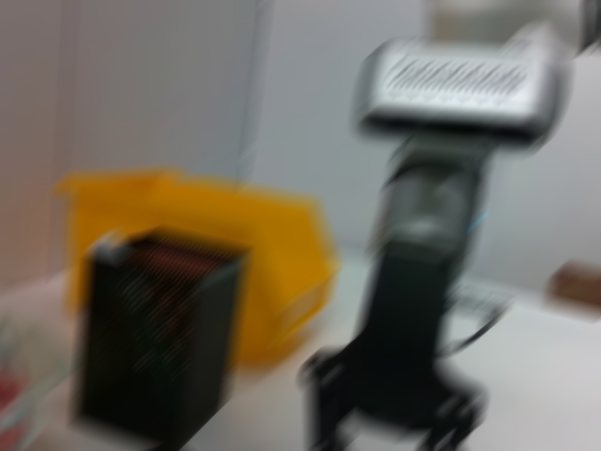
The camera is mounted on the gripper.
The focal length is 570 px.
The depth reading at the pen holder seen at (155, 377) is 33.2 centimetres.
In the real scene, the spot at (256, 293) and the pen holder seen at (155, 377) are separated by 12.2 centimetres, point to point.
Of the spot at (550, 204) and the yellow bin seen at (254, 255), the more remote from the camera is the spot at (550, 204).
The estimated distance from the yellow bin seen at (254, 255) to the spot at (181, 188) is 19.6 centimetres.
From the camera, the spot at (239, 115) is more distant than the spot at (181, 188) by 30.5 centimetres.
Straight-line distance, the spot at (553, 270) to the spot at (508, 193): 38.5 centimetres.
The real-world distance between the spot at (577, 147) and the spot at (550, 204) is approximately 25.4 centimetres.
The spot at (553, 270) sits 250.7 centimetres from the camera.
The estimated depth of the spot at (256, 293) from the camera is 43.7 centimetres.
